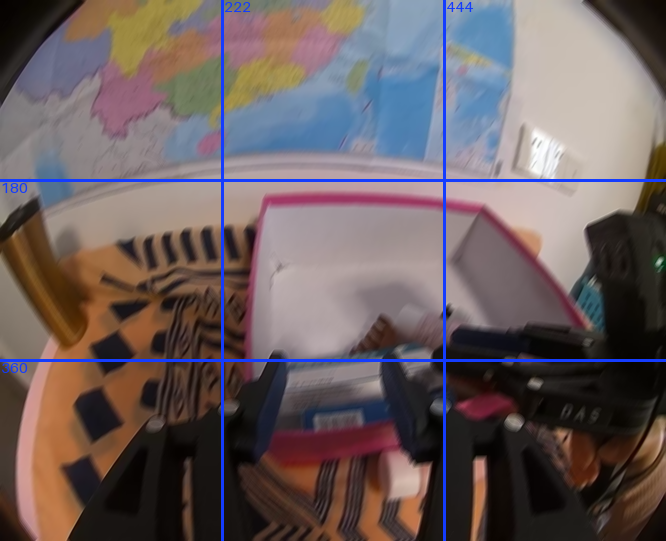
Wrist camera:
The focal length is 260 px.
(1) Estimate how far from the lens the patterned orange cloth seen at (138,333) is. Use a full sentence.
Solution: The range from the camera to the patterned orange cloth seen at (138,333) is 240mm.
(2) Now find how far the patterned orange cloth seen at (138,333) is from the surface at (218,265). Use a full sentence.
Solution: The distance separating the surface at (218,265) and the patterned orange cloth seen at (138,333) is roughly 136mm.
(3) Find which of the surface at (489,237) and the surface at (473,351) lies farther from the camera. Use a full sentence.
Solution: For the surface at (489,237) versus the surface at (473,351), the deeper object is the surface at (489,237).
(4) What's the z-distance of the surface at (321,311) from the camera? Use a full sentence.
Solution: Measured from the camera, the surface at (321,311) is 284mm away.
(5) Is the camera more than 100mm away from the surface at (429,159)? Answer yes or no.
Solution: yes
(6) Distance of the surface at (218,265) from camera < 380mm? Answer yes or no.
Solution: yes
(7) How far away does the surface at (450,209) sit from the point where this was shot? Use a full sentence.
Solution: The depth of the surface at (450,209) is 300mm.
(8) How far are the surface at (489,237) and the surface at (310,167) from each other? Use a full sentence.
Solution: The surface at (310,167) lies at a distance from the surface at (489,237) of about 252mm.
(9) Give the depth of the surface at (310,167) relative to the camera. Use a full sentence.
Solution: In camera coordinates, the surface at (310,167) has a depth of 288mm.
